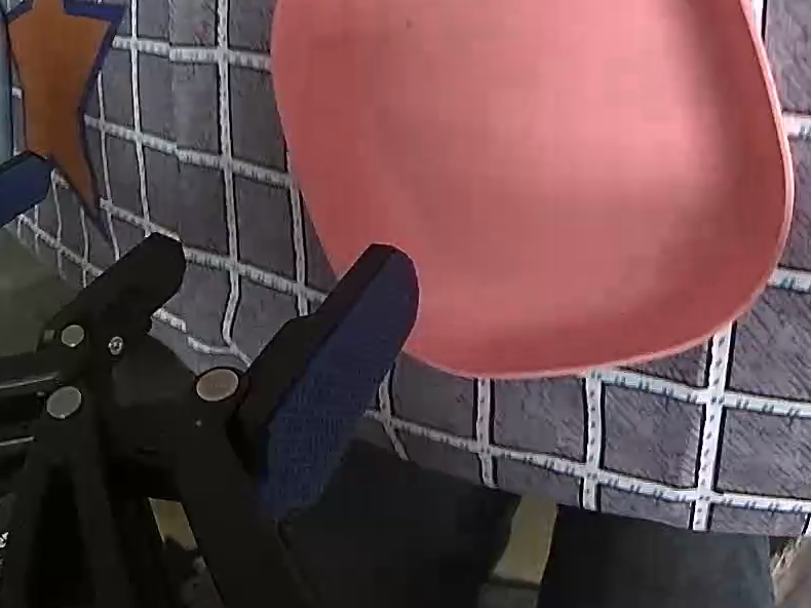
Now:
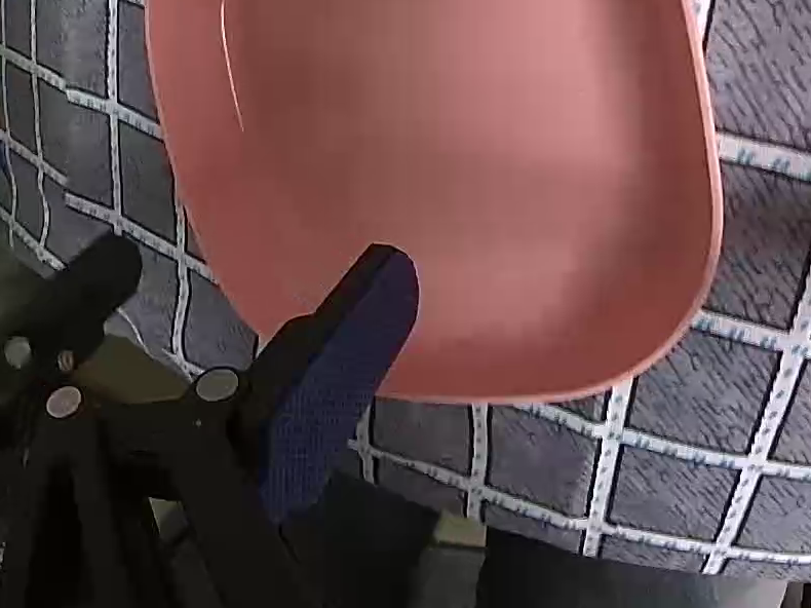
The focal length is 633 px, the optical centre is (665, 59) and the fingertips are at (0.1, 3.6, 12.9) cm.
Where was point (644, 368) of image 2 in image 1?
[733, 328]
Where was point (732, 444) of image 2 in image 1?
out of view
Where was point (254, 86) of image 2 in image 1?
[373, 129]
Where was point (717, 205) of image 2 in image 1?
[788, 177]
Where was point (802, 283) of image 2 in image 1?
out of view
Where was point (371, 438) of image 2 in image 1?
[491, 434]
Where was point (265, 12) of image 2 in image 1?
[382, 63]
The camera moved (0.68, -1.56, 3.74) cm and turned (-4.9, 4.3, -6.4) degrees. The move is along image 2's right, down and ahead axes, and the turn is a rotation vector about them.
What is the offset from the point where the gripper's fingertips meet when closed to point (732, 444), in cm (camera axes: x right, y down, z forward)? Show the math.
Match in image 1: out of view, so can't triangulate
Estimated depth ≈ 17.5 cm
Right of the camera ≈ 2.1 cm
Down from the camera ≈ 12.3 cm
From the fingertips = (right, down, depth) - fingertips = (2.1, 12.3, 17.5) - (0.1, 3.6, 12.9) = (2.0, 8.7, 4.6) cm
Is that point where the fingertips would close? no
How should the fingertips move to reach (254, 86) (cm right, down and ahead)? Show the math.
Match in image 1: (373, 129)
Lens distortion: too large to triangulate
Estimated depth ≈ 17.4 cm
Right of the camera ≈ -13.4 cm
Down from the camera ≈ 0.9 cm
From the fingertips = (right, down, depth) - fingertips = (-13.4, 0.9, 17.4) - (0.1, 3.6, 12.9) = (-13.5, -2.7, 4.5) cm
Is that point where the fingertips would close? no
